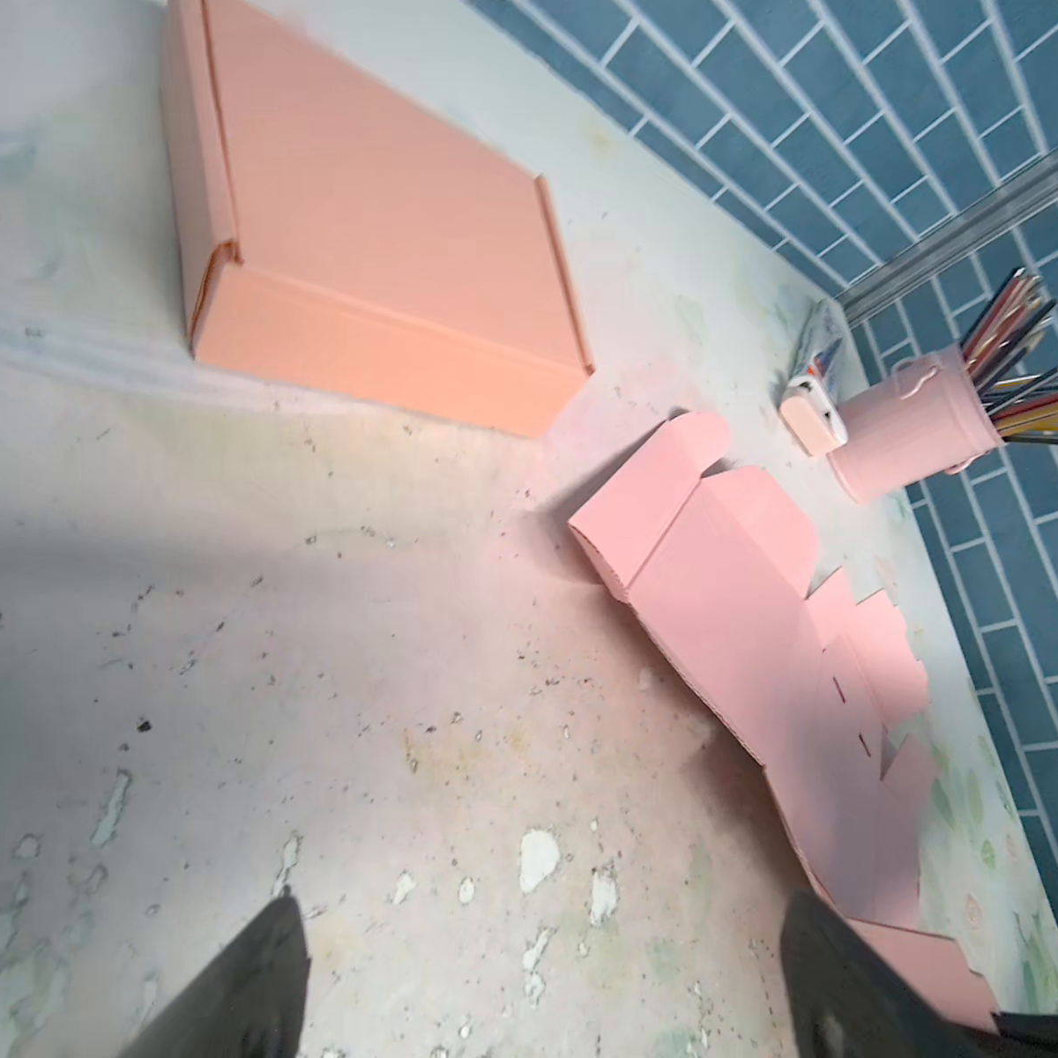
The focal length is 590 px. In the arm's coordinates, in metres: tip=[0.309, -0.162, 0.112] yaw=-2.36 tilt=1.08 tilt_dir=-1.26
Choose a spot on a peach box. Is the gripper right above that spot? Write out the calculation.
Peach box: pixel (369, 244)
Spot straight below the gripper: (288, 907)
Gap right in the image ≈ -0.023 m, ignoring height (the point only appears right of the landing spot because of the viewpoint)
Gap up in the image ≈ 0.187 m
Image right, in the arm's axes = (cos(yaw), sin(yaw)) = (cos(-2.36), sin(-2.36)) = (-0.710, -0.704)
Image up, in the arm's axes = (-sin(yaw), cos(yaw)) = (0.704, -0.710)
Move = gap right * image right + gap up * image up = -0.023 * (-0.710, -0.704) + 0.187 * (0.704, -0.710) = (0.148, -0.117) m
New position = tip + move = (0.309, -0.162) + (0.148, -0.117) = (0.457, -0.279) m
Length of the move = sqrt(0.148^2 + (-0.117)^2) = 0.189 m
Lined up (within 0.02 m)? 0.189 >= 0.02, so no
